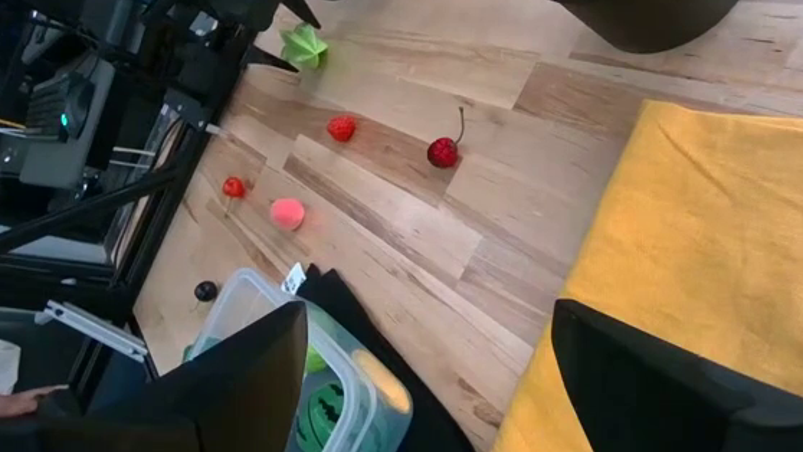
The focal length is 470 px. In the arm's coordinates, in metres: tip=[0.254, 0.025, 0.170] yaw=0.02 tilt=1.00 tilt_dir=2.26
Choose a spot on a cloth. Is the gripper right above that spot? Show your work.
Cloth: at (710, 262)
Going straight down, the gripper lands at: (666, 370)
Error right in the picture ≈ 0.030 m
Error up in the picture ≈ 0.048 m
Picture right, in the arm's axes = (cos(yaw), sin(yaw)) = (cos(0.02), sin(0.02)) = (1.000, 0.020)
Picture up, in the arm's axes = (-sin(yaw), cos(yaw)) = (-0.020, 1.000)
Move = error right · picture right + error up · picture up = 0.030 · (1.000, 0.020) + 0.048 · (-0.020, 1.000) = (0.029, 0.049) m
Goal = tip + move = (0.254, 0.025) + (0.029, 0.049) = (0.283, 0.074) m
Length of the move = √(0.029² + 0.049²) = 0.057 m
Lined up (within 0.02 m)? 0.057 ≥ 0.02, so no
